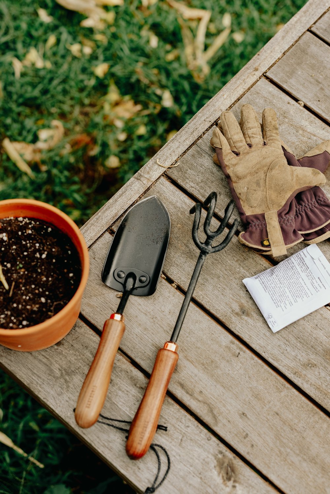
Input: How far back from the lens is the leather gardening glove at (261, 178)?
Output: 0.802 metres.
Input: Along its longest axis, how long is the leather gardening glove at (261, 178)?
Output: 0.221 metres.
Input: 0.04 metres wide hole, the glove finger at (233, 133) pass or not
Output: Yes.
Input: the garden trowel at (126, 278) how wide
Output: 0.069 metres.
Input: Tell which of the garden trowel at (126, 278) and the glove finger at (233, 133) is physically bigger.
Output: The garden trowel.
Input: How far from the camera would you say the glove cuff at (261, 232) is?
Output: 0.785 metres.
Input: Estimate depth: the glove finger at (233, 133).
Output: 0.811 metres.
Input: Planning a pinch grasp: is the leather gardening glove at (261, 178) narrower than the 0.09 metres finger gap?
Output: No.
